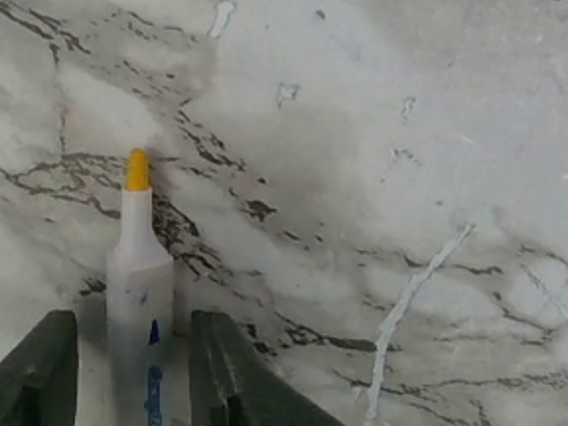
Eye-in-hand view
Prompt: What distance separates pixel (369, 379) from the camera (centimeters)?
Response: 15.3 cm

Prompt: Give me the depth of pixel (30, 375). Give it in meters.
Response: 0.103 m

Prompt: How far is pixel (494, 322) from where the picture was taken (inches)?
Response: 5.8 in

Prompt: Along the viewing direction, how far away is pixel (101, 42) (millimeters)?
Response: 136 mm

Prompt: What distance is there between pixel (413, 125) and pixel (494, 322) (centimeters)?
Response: 4.0 cm

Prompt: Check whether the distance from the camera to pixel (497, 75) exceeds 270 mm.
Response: no

